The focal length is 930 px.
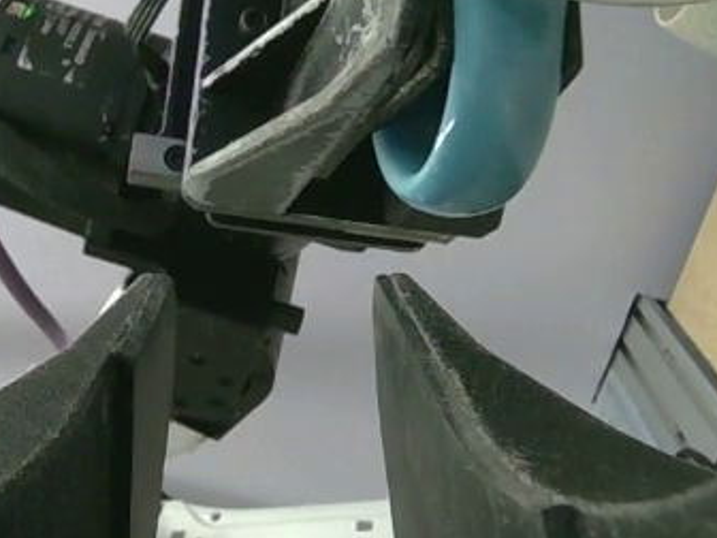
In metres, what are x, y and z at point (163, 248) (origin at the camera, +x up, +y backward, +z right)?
(0.007, -0.302, -0.065)

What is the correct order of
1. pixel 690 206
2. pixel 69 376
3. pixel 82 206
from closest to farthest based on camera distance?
pixel 69 376
pixel 82 206
pixel 690 206

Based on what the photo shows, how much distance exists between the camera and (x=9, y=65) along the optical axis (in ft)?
0.844

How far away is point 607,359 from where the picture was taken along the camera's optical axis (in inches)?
29.87

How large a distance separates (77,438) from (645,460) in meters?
0.048

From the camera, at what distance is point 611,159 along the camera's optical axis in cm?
69.2

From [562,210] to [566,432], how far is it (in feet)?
2.094

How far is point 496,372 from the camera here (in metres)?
0.103

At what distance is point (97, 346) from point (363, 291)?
2.030 ft

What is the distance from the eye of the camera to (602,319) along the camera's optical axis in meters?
0.745

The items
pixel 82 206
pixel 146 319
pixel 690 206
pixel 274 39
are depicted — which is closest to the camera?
pixel 146 319

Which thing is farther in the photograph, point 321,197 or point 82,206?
point 82,206

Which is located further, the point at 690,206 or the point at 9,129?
the point at 690,206

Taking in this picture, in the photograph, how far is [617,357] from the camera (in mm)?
752

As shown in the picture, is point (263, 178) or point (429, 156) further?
point (263, 178)

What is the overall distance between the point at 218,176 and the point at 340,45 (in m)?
0.039

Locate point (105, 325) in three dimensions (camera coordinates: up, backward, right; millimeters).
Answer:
(-7, -115, -32)

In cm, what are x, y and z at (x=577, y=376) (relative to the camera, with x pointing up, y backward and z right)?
(-8.4, -76.5, 17.2)

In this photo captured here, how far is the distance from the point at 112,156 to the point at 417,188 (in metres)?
0.162

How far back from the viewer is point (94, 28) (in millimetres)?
266

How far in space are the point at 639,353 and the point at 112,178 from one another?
531 mm

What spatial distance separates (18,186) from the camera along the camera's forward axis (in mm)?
284

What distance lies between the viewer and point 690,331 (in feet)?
2.161
